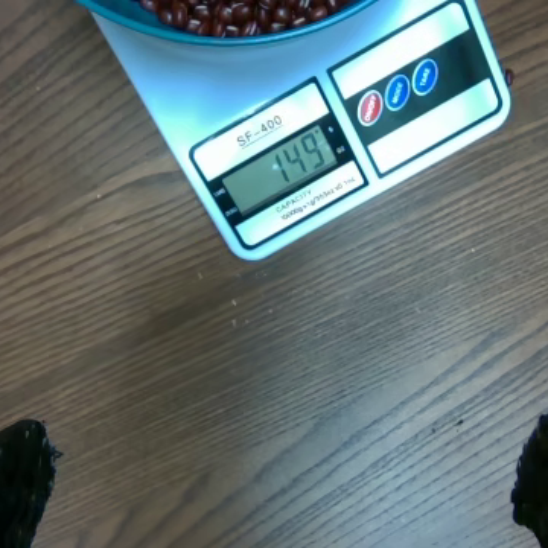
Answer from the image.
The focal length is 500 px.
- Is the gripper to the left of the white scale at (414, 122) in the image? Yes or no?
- Yes.
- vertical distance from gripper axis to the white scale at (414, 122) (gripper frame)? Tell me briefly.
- Move 3.4 centimeters up.
